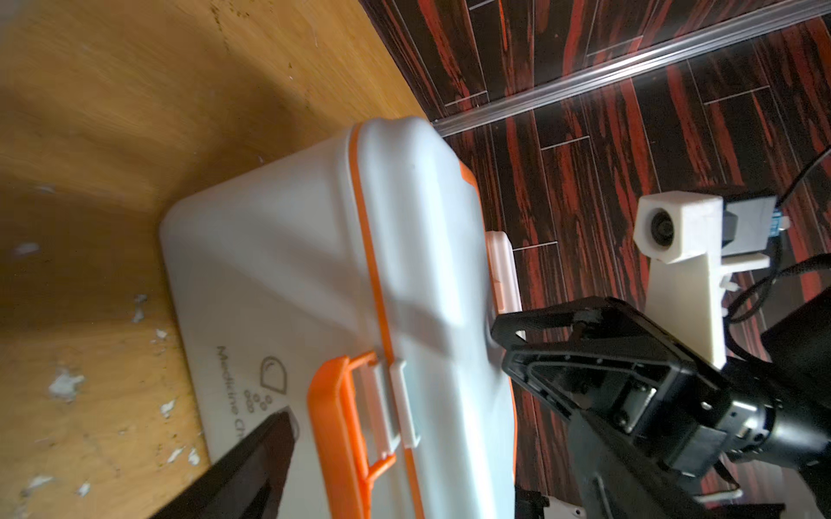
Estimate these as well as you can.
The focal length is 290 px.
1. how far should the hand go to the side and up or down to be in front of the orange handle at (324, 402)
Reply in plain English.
Go 1.2 in left and 0.4 in up.
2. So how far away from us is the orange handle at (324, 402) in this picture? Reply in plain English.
Close to 3.5 in.
